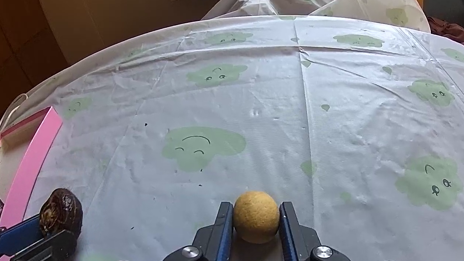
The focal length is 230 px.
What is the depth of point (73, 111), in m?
0.242
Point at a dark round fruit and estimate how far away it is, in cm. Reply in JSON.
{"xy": [67, 217], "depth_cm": 10.5}
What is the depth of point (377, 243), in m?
0.106
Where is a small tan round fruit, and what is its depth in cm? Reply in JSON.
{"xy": [255, 220], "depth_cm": 10.6}
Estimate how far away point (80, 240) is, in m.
0.124
